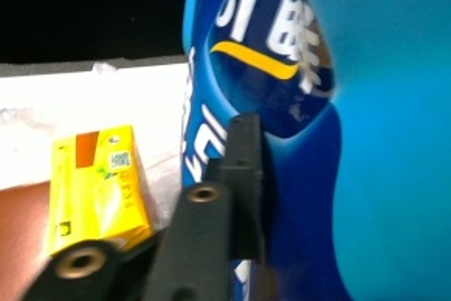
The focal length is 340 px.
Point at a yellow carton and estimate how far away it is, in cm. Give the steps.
Location: (98, 211)
Edges: (49, 192), (144, 186)
Size in the image = sqrt((144 - 49)**2 + (192 - 186)**2) = 95 px
Physical size ~ 4.2 cm
Depth = focal length * physical size / size in the image = 340 * 4.2 / 95 = 15.0 cm
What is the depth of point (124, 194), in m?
0.154
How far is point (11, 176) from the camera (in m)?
0.231
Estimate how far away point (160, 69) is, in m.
0.387
